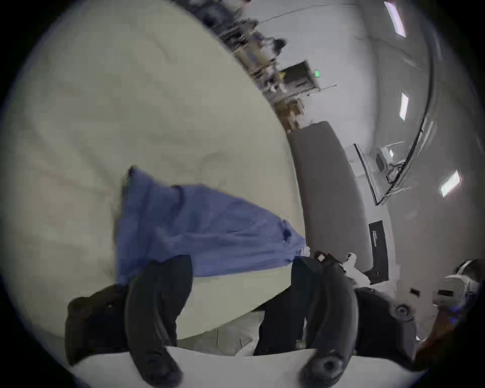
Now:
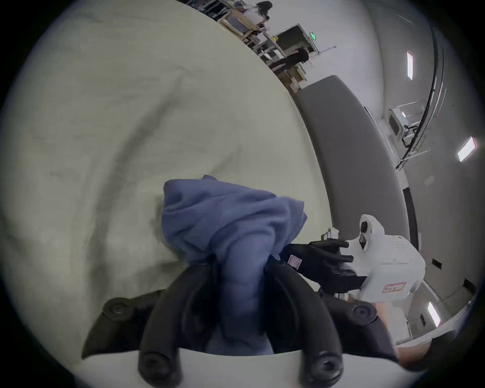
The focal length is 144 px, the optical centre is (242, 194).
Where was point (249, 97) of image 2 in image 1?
[259, 147]
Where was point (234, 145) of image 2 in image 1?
[250, 182]
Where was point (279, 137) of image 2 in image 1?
[272, 176]
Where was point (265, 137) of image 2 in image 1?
[264, 177]
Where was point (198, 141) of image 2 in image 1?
[238, 180]
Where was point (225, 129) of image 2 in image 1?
[247, 173]
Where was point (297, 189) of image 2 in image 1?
[278, 212]
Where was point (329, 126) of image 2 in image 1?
[312, 166]
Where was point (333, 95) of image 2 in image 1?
[321, 139]
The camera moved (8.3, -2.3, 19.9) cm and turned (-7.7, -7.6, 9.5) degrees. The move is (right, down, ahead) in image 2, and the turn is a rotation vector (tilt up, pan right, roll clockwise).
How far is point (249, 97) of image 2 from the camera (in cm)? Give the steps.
Match in image 1: (259, 147)
Lens distortion: too large to triangulate
Depth ≈ 32.9 cm
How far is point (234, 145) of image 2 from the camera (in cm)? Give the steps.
Match in image 1: (250, 182)
Lens distortion: small
Without the rotation = (250, 182) rotated by (7.7, 7.6, -9.5) degrees = (266, 159)
Shift in x = 266 − 234 = 32 px
Pixels from centre = 266 − 242 = 24 px
Depth = (focal length × move right − pixels from centre × move ahead) ÷ shift = (144 × 8.3 − 24 × 19.9) ÷ 32 = (1195.2 − 477.6) ÷ 32 = 717.6 ÷ 32 = 22.4 cm
